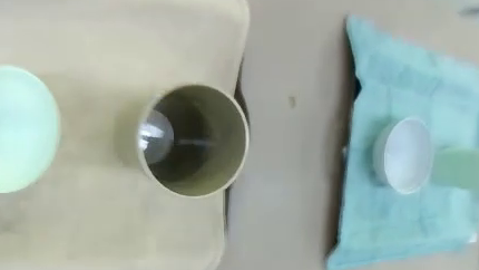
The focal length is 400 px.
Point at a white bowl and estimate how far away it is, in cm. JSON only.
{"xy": [403, 154], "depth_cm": 62.1}
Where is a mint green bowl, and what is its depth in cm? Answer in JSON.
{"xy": [2, 116], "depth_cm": 33.0}
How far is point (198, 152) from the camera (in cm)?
39.2
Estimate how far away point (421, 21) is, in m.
0.629
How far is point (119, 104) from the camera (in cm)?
40.4
